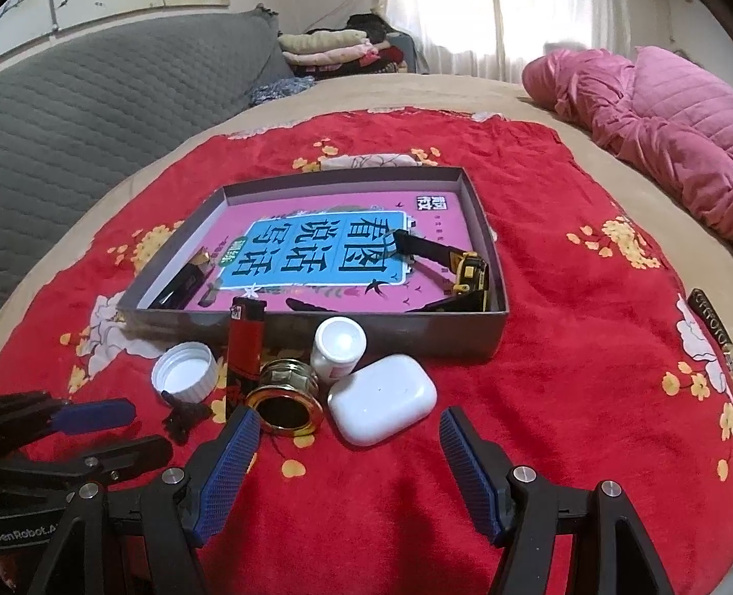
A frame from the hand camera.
Query: The bed @ (535, 112) is it farther from camera than the red floral blanket @ (563, 334)? Write 1 for yes and 0 for no.
Result: 1
Query: How much farther from the viewer is the spot at (165, 375) than the spot at (311, 454)? In cm, please. Leave out the unit.
Result: 4
Query: please estimate depth for the spot at (296, 448)
In cm, please. Leave out the unit.
Result: 16
Query: What depth does the camera see the spot at (504, 121) at? In cm, please. Leave out the unit.
Result: 52
Query: Which has the larger depth value, the spot at (409, 66) or the spot at (247, 213)?
Result: spot at (409, 66)
Query: What's the camera's distance to the spot at (199, 215)? In cm, please. Leave out the unit.
Result: 33
